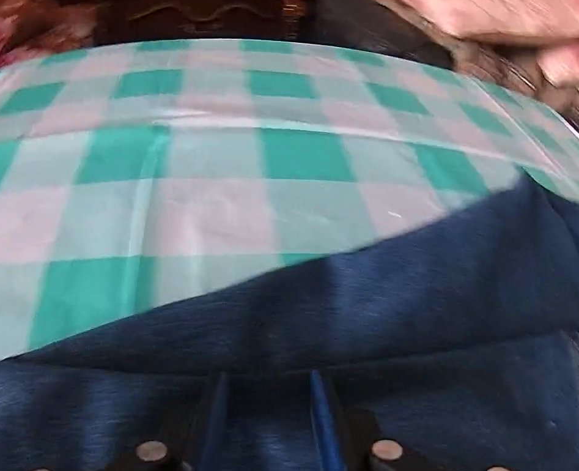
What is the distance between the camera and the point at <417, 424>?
Maybe 0.111 metres.

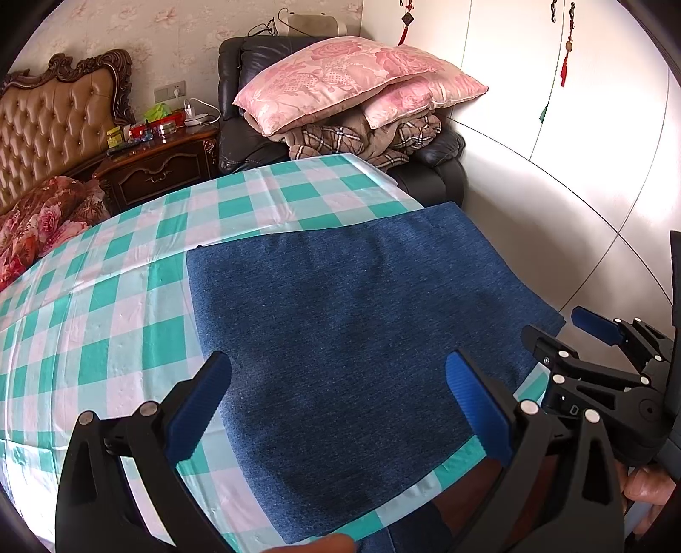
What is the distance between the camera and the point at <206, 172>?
Maybe 0.941 metres.

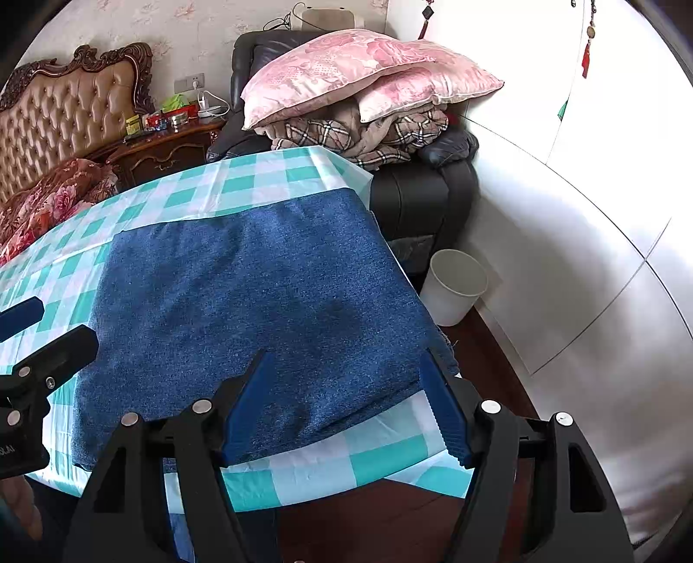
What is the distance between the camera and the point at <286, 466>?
Maybe 0.153 metres.

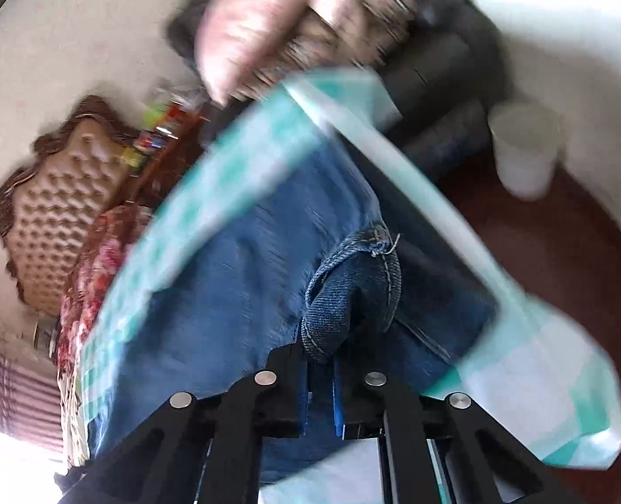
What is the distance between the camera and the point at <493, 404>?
Maybe 0.099 metres.

